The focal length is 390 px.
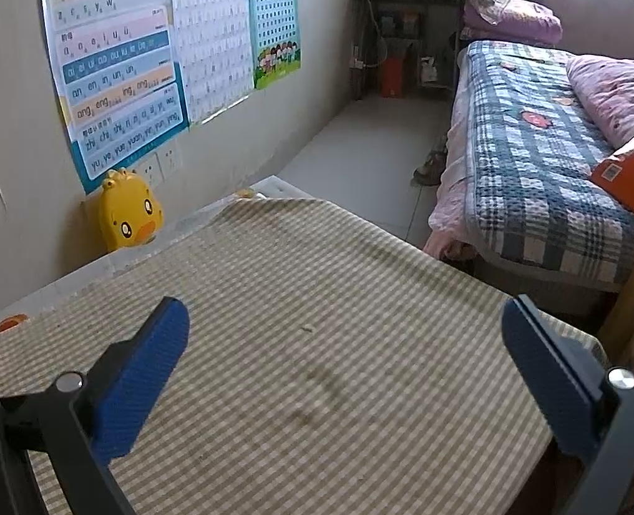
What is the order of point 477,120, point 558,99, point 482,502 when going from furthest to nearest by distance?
1. point 558,99
2. point 477,120
3. point 482,502

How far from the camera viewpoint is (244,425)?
30.5 centimetres

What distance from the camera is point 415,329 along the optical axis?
1.225ft

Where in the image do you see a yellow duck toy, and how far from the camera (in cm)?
(130, 217), 77.8 cm

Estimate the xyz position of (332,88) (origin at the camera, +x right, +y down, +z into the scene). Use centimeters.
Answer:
(7.9, -90.9, 194.0)

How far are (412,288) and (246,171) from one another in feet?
3.455

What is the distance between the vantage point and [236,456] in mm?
282

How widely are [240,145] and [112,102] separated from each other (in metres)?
0.579

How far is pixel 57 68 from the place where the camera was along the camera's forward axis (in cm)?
56.0

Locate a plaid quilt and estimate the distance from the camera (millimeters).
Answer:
(535,148), 582 millimeters

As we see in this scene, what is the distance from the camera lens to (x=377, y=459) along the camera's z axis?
274 mm

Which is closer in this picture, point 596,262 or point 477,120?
point 596,262

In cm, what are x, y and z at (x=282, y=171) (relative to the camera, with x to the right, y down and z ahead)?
(-14.4, -35.3, 157.1)

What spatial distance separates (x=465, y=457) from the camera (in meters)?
0.263

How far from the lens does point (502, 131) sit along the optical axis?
62.9 cm

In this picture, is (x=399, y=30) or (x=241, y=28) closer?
(x=241, y=28)

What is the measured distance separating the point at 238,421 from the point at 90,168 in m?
0.681

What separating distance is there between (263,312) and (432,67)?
7.333ft

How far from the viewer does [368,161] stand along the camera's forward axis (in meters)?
1.612
